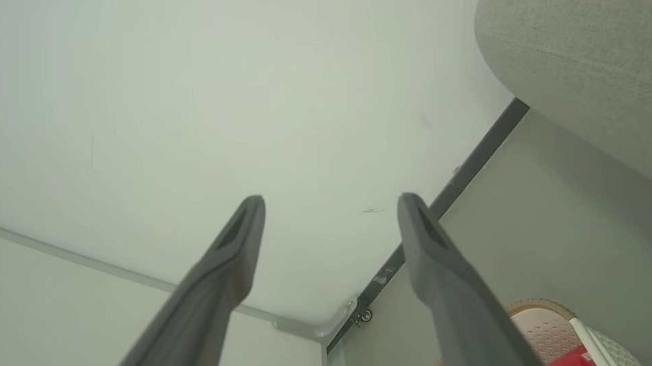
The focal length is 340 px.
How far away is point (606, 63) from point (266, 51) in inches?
22.77

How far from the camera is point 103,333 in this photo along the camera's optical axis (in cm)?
80.1

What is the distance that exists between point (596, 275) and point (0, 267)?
1.282m

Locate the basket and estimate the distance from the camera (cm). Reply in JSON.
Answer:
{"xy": [537, 331], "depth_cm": 45.5}

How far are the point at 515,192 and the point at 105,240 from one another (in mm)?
1040

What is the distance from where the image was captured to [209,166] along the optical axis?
81.4 cm

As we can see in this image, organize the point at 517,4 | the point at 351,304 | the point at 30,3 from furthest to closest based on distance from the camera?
the point at 351,304 > the point at 30,3 > the point at 517,4

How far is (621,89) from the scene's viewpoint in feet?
0.762

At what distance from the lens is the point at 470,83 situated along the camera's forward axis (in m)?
0.744

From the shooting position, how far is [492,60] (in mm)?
433

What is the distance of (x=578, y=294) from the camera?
52.3 cm

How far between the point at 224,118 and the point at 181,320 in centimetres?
73.5

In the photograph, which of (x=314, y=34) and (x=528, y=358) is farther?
(x=314, y=34)

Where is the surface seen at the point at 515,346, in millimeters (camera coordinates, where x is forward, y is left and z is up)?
(65, -36, -31)

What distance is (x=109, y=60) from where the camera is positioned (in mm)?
667

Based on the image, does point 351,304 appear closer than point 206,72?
No

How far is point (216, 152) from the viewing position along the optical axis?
796mm

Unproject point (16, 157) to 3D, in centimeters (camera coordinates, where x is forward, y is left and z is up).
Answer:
(76.1, 73.7, 6.2)
